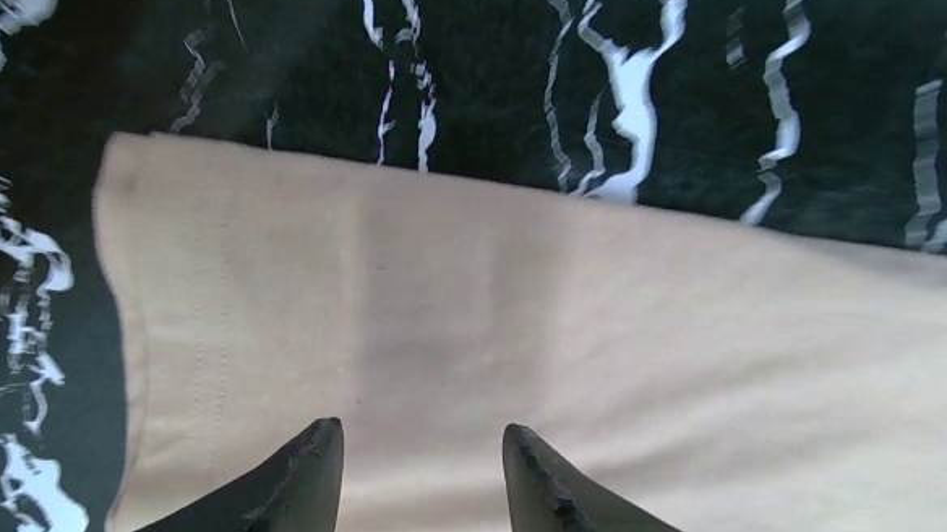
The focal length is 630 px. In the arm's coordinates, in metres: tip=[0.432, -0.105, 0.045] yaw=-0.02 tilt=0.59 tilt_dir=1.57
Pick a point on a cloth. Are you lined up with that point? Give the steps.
Cloth: at (445, 336)
Where the gripper would land: (424, 396)
Error right in the picture ≈ 0.005 m
Error up in the picture ≈ 0.017 m
Picture right, in the arm's axes = (cos(yaw), sin(yaw)) = (cos(-0.02), sin(-0.02)) = (1.000, -0.020)
Picture up, in the arm's axes = (-sin(yaw), cos(yaw)) = (0.020, 1.000)
Move = error right × picture right + error up × picture up = 0.005 × (1.000, -0.020) + 0.017 × (0.020, 1.000) = (0.005, 0.017) m
Target = tip + move = (0.432, -0.105) + (0.005, 0.017) = (0.437, -0.088) m
Length of the move = √(0.005² + 0.017²) = 0.018 m
Lined up (within 0.02 m)? 0.018 < 0.02, so yes
